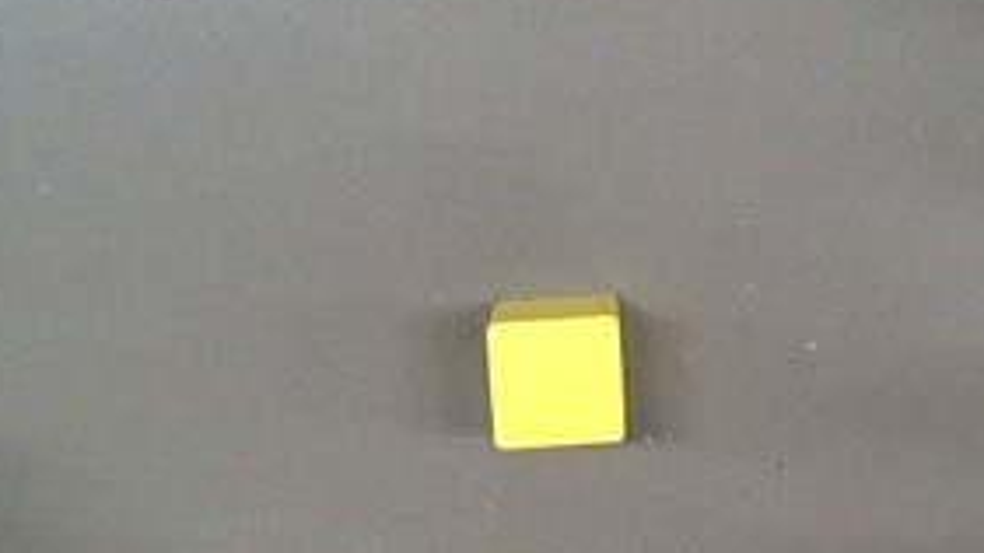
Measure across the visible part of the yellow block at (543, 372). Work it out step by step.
Real span ≈ 4.9 cm
Endpoints: (492, 376), (621, 368)
Span in the image = √((621 − 492)² + (376 − 368)²) = 129 px
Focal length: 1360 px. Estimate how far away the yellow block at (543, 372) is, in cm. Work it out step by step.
Distance from the camera = focal length × real span / span in the image = 1360 × 4.9 / 129 = 51.7 cm
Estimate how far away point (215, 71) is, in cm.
53.7
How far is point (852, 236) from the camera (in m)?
0.546
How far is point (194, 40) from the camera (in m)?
0.535
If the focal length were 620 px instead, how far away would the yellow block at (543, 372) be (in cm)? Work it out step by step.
Distance from the camera = focal length × real span / span in the image = 620 × 4.9 / 129 = 23.6 cm
